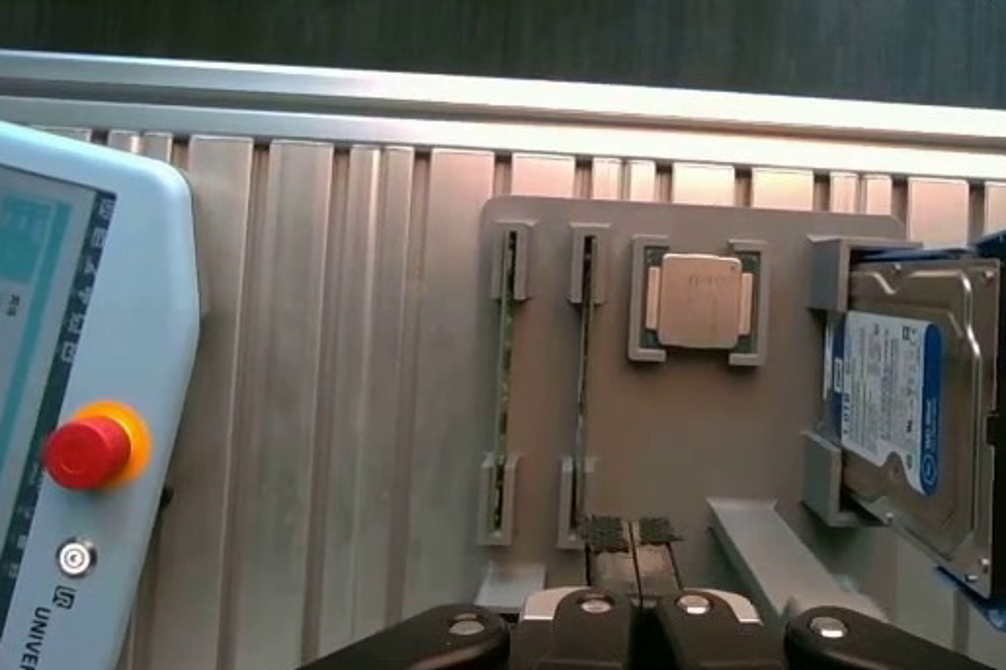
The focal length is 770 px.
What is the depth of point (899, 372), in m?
0.286
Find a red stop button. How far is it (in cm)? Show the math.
Position in the image: (88, 450)
Edge pixels: (87, 417), (87, 489)
Apparent size = 489 - 417 = 72 px
True size ≈ 2.9 cm
Depth = focal length · true size / apparent size = 770 · 2.9 / 72 = 31.0 cm
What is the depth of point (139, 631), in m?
0.364
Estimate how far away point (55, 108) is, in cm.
37.6
